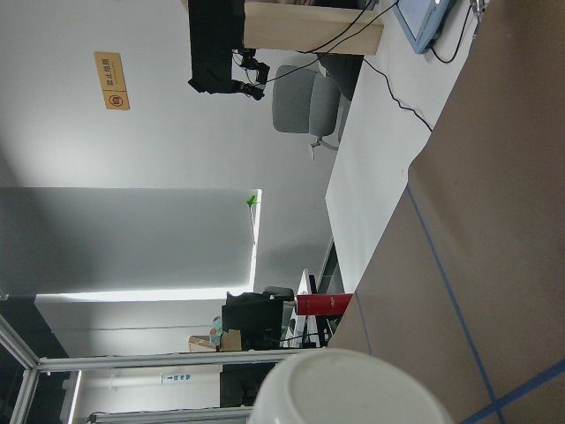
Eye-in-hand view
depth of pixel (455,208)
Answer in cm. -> 61.8 centimetres
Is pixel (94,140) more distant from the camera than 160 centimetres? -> yes
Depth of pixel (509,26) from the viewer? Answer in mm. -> 499 millimetres
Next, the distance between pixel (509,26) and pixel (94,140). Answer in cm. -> 290.3 centimetres
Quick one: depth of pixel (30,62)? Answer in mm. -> 2446 millimetres
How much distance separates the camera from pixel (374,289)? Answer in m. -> 0.949 metres
